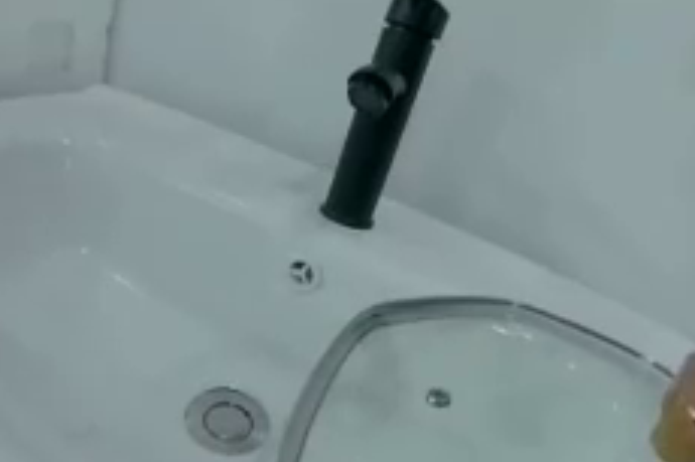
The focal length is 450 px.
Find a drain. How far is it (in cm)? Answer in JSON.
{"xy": [225, 415], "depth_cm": 32.7}
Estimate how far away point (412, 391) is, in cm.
33.7
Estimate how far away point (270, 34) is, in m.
0.433
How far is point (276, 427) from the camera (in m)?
0.333
